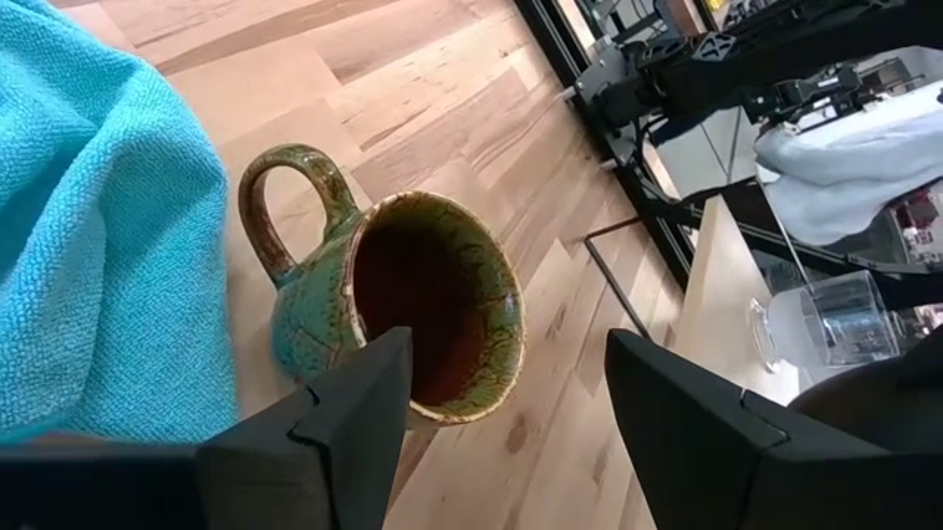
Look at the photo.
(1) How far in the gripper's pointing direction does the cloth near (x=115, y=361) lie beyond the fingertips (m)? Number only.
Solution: 0.074
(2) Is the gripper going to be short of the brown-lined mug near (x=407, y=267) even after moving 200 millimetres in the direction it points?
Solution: no
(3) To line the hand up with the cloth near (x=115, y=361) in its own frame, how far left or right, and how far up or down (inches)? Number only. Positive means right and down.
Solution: (-6.3, 1.9)
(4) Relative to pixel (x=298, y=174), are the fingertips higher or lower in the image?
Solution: lower
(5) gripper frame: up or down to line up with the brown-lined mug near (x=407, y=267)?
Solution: down
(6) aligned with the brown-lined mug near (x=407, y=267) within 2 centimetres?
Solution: no
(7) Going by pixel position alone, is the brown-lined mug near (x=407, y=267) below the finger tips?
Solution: no
